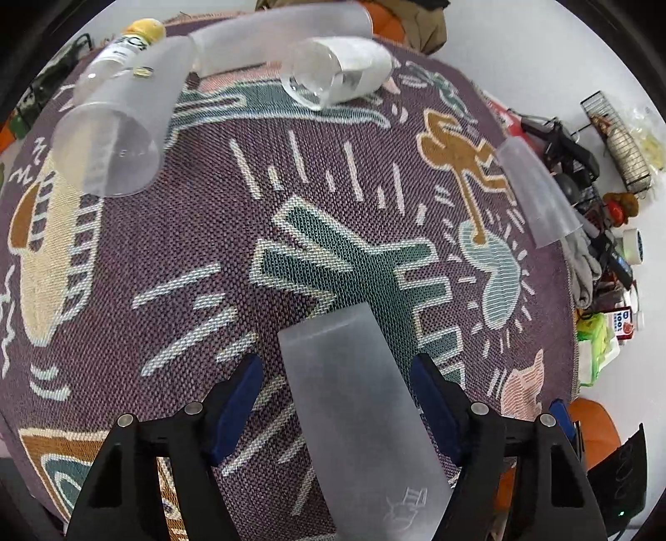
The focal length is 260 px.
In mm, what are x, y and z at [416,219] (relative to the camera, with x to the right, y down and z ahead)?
(70, -60, 206)

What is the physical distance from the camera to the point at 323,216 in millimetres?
177

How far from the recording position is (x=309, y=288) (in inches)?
6.52

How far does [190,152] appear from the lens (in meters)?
0.150

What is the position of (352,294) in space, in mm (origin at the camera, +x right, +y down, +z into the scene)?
(12, 3, 175)

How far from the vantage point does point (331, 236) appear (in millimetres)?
177

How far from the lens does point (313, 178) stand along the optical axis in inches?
7.13

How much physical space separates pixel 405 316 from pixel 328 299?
0.061m

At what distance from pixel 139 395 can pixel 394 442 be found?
0.155 meters

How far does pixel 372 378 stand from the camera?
0.136 meters

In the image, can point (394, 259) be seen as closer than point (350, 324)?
No

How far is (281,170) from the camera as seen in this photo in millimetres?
173

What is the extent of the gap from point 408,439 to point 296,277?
11.9 centimetres

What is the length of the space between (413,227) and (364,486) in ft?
0.628

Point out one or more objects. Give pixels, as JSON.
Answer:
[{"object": "capped bottle", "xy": [133, 42]}, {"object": "clear glass", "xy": [333, 70]}, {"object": "long frosted cup", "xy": [283, 33]}]

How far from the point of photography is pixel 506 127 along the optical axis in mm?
350

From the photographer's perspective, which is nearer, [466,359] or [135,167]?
[135,167]
